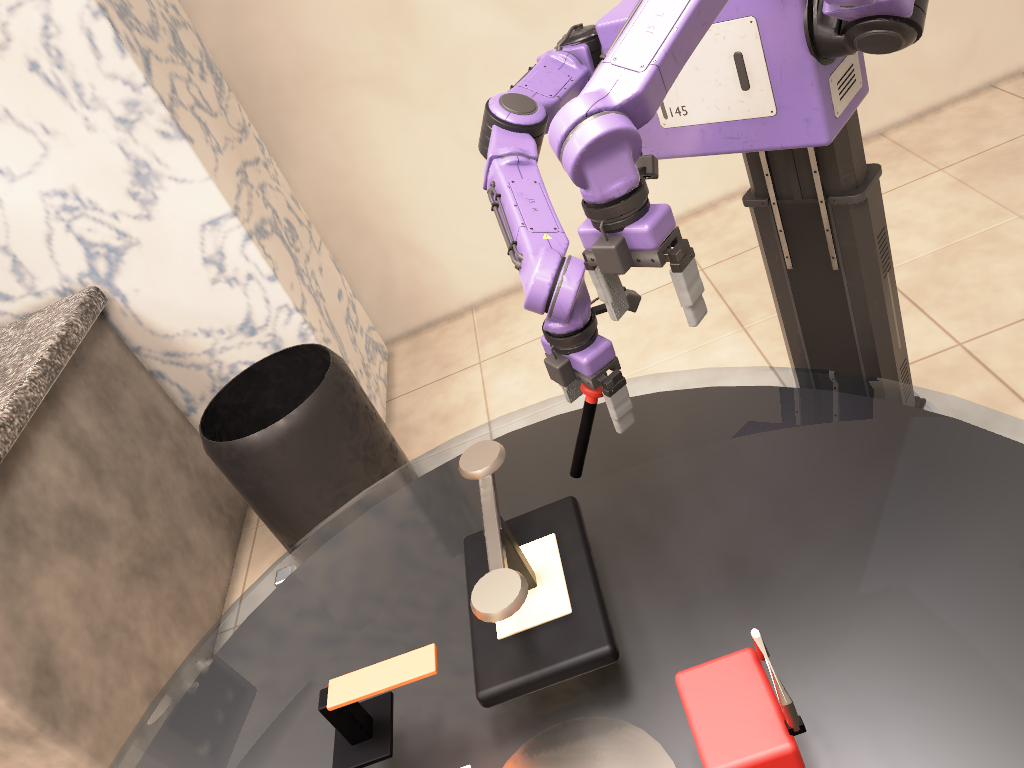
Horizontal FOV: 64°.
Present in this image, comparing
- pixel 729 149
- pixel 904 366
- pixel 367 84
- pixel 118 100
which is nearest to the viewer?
pixel 729 149

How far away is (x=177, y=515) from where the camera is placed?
253.9 cm

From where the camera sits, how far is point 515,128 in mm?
1154

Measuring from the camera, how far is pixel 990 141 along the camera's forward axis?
293.1 centimetres

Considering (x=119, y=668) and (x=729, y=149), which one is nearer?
(x=729, y=149)

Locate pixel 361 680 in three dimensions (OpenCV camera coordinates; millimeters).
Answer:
(-179, 352, 972)

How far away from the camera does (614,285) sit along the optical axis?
0.948 metres

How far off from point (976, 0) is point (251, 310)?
286.2 cm

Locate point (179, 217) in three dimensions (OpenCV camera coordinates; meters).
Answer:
(-0.989, -0.495, 2.437)

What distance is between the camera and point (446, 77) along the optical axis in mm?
2993

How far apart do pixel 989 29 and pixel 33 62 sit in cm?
326.3

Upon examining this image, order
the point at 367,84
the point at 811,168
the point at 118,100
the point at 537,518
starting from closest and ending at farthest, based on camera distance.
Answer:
the point at 537,518 < the point at 811,168 < the point at 118,100 < the point at 367,84

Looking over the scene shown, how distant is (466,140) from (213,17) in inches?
37.95

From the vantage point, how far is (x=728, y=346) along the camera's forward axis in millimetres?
2615

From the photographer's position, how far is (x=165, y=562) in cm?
238.9

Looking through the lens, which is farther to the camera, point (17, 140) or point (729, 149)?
point (17, 140)

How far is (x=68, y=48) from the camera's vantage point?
2160mm

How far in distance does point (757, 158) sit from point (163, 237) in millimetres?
1785

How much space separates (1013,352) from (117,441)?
2.485m

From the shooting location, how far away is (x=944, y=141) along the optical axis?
3053 millimetres

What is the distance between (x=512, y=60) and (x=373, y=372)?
127.1 cm

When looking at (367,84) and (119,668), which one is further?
(367,84)

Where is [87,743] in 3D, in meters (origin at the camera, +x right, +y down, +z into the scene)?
(-0.962, 0.815, 1.856)
